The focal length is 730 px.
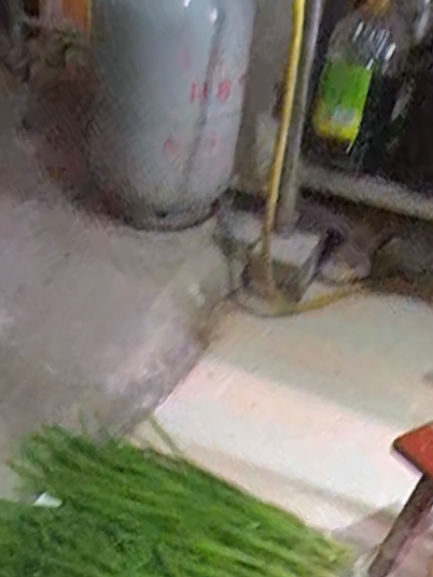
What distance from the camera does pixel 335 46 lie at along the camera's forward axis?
1395 mm

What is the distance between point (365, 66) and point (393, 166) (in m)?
0.224

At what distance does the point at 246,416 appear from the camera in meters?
1.338

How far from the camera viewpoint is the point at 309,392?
142.4 centimetres

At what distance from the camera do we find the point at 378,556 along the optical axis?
37.47 inches

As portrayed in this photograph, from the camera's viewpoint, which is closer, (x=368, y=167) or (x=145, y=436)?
(x=145, y=436)

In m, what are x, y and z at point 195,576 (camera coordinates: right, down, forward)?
(-0.027, 0.364, 0.896)

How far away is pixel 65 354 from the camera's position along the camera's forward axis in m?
1.274

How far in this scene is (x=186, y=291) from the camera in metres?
1.526

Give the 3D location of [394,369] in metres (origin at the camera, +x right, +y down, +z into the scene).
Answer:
(0.367, 0.167, 1.478)

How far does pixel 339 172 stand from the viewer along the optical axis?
5.089ft

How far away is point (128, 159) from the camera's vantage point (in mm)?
1579

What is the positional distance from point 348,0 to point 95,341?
0.796m

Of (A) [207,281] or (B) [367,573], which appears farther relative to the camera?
(A) [207,281]

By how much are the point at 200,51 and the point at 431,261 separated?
26.05 inches

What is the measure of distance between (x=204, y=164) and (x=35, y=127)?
37.97 inches

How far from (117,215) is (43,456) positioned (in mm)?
626

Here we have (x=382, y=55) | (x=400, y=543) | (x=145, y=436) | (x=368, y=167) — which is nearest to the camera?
(x=400, y=543)

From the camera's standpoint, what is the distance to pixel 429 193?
1.503 meters

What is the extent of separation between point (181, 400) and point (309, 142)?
1.979ft

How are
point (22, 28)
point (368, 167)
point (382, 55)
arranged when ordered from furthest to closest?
point (22, 28) → point (368, 167) → point (382, 55)

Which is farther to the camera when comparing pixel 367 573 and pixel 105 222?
pixel 105 222

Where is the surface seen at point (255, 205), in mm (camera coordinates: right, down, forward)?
(92, -193, 1704)
